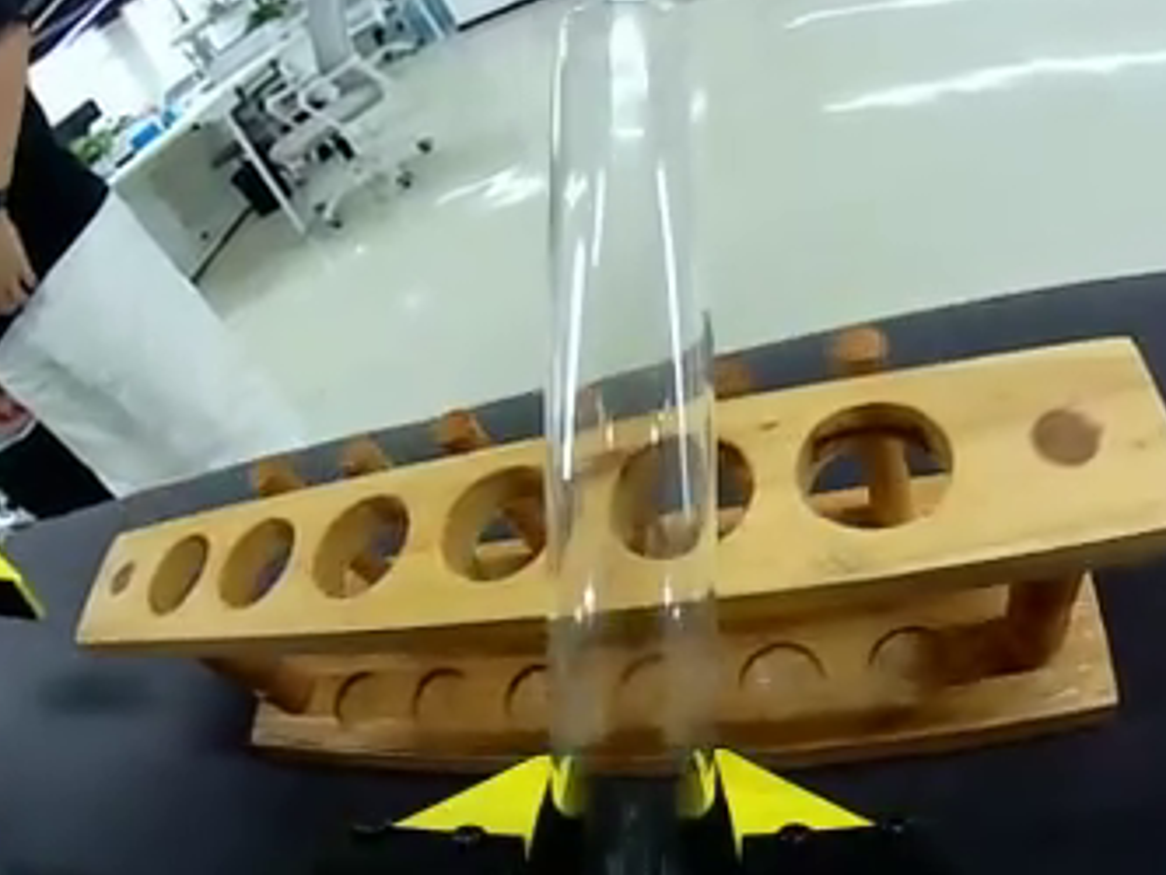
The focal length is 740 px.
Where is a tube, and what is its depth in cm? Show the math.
Pixel: (625, 386)
Edge pixels: (551, 624), (712, 624)
Span in pixels = 712 − 551 = 161 px
Actual span ≈ 2.2 cm
Distance from the camera = focal length × actual span / span in pixels = 740 × 2.2 / 161 = 10.1 cm
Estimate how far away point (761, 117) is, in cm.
210.4
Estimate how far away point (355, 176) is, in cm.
277.9
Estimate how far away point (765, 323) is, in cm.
152.9
